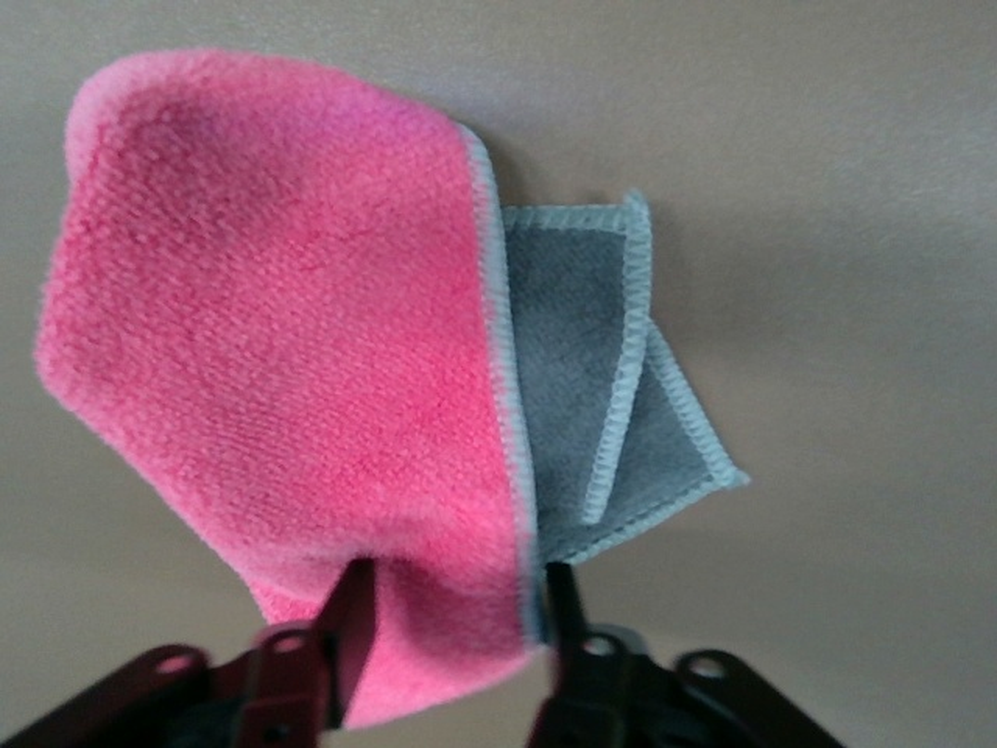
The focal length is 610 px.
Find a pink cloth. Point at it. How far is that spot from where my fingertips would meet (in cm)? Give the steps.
Where the fingertips would meet: at (462, 595), depth ≈ 16.4 cm
Pink cloth: at (271, 318), depth ≈ 12.4 cm
Forward = object depth - fingertip depth = 12.4 - 16.4 = -4.0 cm
Right of the fingertips ≈ -3.7 cm
Down from the fingertips ≈ -7.2 cm
Distance = √(forward² + right² + down²) = √((-4.0)² + (-3.7)² + (-7.2)²) = 9.0 cm
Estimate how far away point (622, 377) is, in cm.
14.7
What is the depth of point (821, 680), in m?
0.18
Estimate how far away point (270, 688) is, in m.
0.10
